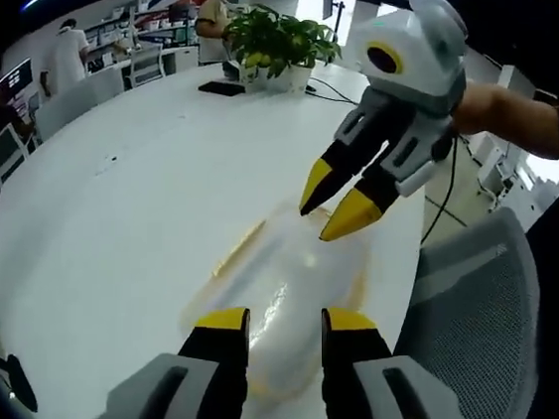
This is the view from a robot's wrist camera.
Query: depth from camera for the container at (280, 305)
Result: Its depth is about 8.4 in.
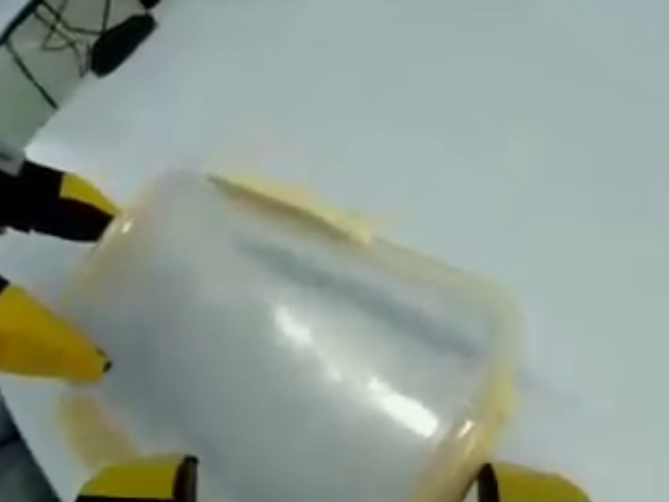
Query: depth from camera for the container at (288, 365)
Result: Its depth is about 6.6 in.
